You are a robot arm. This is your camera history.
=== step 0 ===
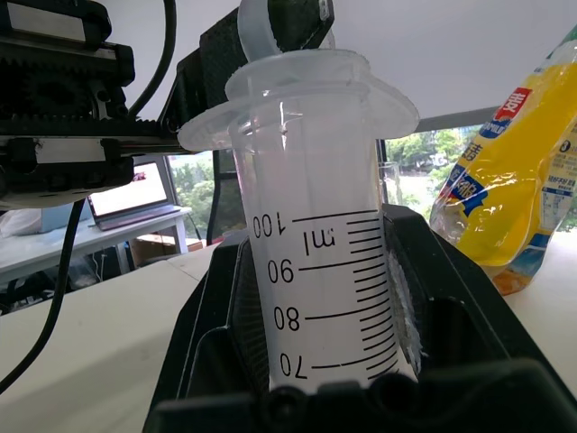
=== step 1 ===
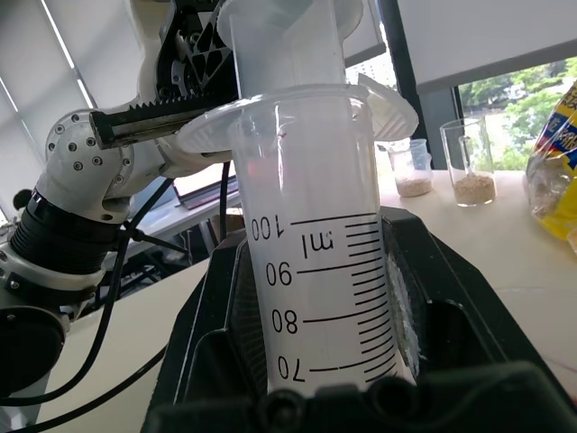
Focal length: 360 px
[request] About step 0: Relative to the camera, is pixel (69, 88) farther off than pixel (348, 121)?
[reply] yes
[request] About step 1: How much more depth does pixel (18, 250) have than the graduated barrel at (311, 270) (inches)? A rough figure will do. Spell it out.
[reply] five inches
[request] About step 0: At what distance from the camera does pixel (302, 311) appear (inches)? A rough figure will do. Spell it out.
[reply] three inches
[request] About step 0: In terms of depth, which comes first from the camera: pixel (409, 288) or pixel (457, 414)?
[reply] pixel (457, 414)
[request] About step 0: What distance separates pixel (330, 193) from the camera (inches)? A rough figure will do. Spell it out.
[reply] three inches
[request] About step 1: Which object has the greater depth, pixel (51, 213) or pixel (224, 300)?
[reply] pixel (51, 213)
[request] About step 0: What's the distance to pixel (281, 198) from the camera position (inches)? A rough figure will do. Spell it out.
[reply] three inches
